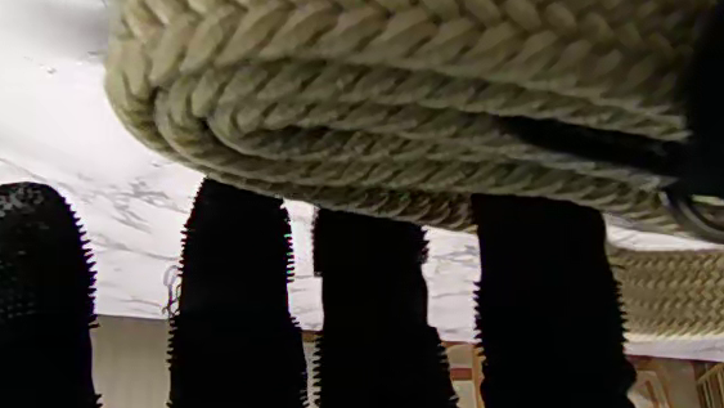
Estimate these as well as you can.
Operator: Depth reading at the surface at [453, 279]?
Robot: ~13.4 in.
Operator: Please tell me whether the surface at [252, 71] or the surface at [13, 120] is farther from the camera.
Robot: The surface at [13, 120].
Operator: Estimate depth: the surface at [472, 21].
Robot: ~2.6 in.
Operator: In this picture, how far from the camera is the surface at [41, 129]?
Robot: ~6.9 in.
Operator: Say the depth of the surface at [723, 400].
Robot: ~35.7 in.
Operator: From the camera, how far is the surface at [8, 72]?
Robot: ~5.8 in.
